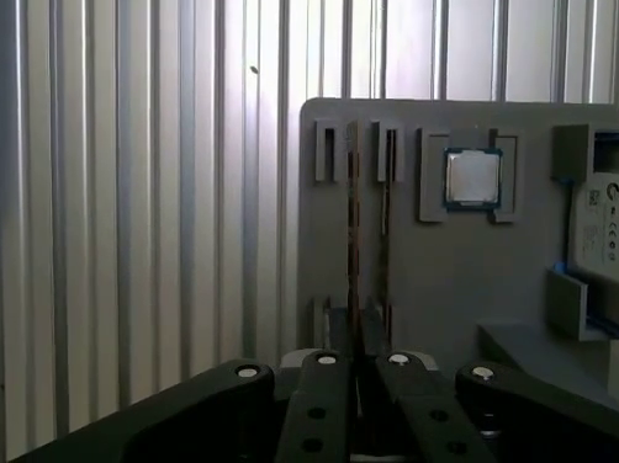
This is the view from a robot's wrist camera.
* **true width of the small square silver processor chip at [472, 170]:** 0.034 m
